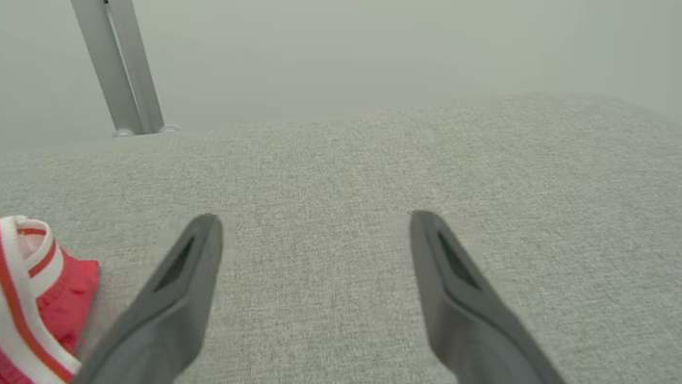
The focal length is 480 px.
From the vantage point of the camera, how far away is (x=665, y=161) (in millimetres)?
329

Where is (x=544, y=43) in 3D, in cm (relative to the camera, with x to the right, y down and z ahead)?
(28.6, -20.9, 69.3)

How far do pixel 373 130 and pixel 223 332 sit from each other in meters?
0.22

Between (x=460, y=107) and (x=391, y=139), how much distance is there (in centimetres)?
9.4

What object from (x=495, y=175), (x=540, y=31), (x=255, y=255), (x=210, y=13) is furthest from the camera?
(x=540, y=31)

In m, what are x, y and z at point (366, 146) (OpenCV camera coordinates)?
(0.018, -0.033, 0.352)

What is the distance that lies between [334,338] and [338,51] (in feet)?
1.70

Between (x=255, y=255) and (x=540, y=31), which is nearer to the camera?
(x=255, y=255)

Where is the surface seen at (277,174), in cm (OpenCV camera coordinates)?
(-4.3, -1.1, 31.8)

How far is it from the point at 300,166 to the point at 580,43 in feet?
1.82

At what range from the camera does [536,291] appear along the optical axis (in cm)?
22.8

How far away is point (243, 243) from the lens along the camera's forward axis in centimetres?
25.6

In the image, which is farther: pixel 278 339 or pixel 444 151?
pixel 444 151

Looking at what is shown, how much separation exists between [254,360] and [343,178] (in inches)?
5.70

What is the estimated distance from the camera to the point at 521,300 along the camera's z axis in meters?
0.22

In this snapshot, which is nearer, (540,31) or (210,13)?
(210,13)

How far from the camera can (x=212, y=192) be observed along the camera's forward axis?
11.77 inches

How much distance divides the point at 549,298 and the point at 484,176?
0.10 m

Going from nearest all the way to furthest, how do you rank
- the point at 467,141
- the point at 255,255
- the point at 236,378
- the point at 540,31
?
1. the point at 236,378
2. the point at 255,255
3. the point at 467,141
4. the point at 540,31

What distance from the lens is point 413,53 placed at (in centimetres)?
67.2

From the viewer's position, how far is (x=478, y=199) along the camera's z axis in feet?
0.95

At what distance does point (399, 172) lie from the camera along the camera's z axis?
0.32 meters

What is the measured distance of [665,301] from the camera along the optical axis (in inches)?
8.78
